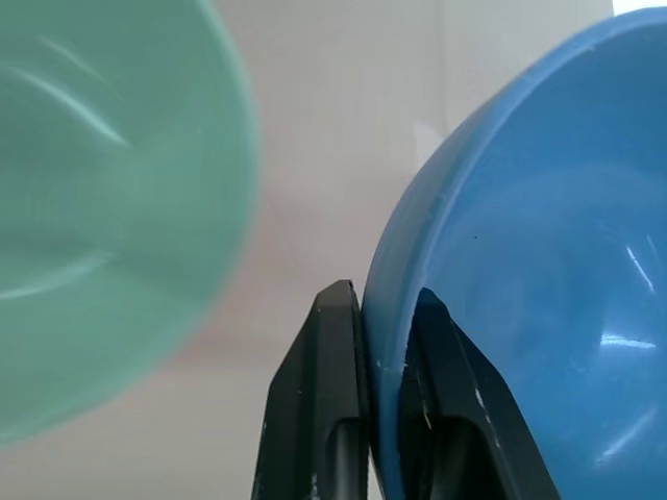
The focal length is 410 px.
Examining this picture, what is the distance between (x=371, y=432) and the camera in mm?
65

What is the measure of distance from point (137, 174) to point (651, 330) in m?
0.201

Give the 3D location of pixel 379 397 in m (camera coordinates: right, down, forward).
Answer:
(0.008, 0.023, 0.065)

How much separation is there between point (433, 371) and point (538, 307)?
0.277 feet

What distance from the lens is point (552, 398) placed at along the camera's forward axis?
137 mm

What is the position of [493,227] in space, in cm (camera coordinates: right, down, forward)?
(4.8, -0.7, 11.8)

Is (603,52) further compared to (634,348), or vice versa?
(634,348)

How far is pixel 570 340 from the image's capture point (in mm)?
136

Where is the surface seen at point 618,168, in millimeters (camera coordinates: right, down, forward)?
(91, -26, 127)

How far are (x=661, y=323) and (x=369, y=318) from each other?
13.0cm

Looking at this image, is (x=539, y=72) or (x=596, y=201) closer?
(x=539, y=72)

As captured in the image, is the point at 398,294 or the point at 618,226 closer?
the point at 398,294

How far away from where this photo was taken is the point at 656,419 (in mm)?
141

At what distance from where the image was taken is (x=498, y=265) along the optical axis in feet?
0.398

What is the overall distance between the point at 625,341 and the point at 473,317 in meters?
0.064

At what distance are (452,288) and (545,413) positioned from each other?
61 mm

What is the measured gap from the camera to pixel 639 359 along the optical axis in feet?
0.466

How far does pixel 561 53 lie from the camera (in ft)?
0.206

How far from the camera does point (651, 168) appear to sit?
129 mm

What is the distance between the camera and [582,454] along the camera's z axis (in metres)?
0.138
